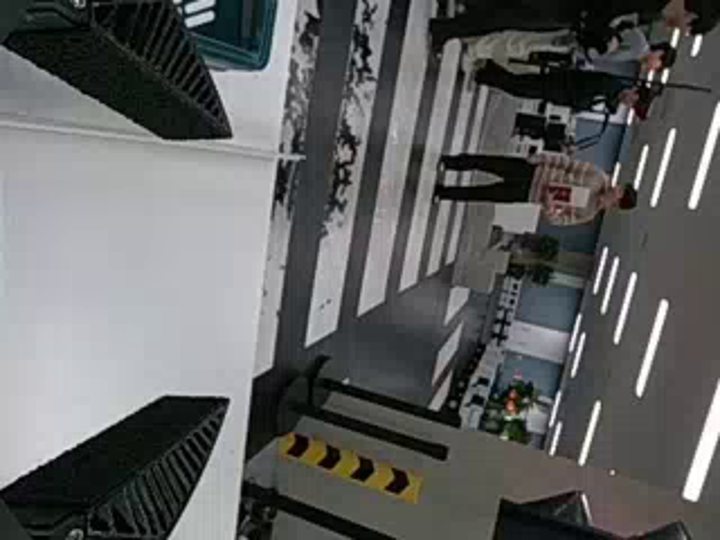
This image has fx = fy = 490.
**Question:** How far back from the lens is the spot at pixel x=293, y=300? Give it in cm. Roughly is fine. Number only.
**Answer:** 248

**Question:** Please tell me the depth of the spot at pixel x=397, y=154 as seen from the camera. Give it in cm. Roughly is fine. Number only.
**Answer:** 339

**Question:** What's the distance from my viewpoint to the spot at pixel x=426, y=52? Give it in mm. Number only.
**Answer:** 3465

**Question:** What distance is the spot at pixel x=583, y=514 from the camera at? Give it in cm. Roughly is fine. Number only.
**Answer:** 168

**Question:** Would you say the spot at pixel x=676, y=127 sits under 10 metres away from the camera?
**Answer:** Yes.

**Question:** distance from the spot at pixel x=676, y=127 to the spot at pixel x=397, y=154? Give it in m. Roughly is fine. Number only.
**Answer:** 6.20

